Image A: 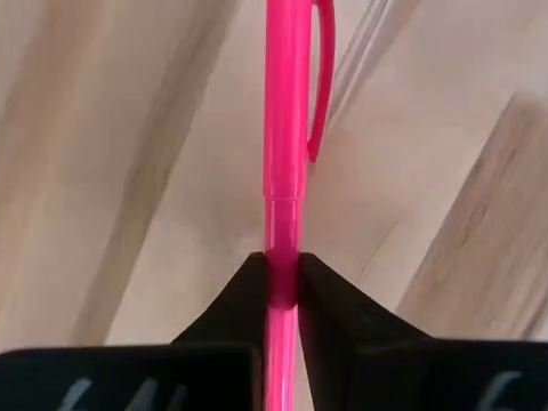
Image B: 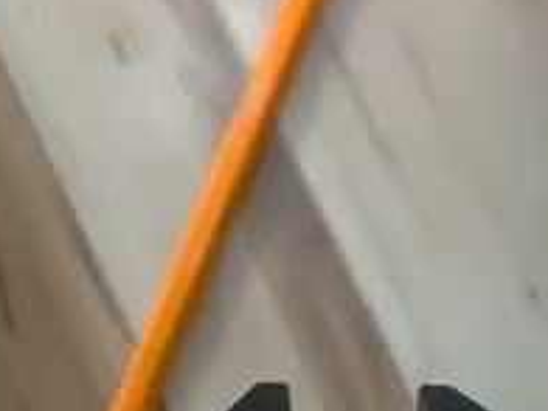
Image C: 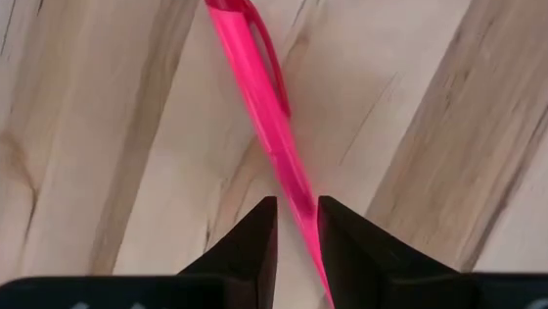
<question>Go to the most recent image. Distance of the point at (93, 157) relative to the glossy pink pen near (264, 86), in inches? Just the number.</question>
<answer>3.2</answer>
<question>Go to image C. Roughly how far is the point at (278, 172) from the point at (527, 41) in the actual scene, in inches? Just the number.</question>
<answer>3.7</answer>
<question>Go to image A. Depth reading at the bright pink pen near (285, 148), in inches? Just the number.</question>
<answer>3.7</answer>
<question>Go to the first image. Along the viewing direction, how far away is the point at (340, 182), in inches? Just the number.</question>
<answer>4.8</answer>
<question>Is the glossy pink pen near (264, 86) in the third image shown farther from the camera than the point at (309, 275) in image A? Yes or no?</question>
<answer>Yes</answer>
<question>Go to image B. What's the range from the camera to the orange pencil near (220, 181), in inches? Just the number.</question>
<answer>7.1</answer>
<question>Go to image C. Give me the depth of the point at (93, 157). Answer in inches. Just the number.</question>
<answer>5.3</answer>
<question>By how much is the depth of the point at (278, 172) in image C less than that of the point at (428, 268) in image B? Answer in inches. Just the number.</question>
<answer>2.7</answer>
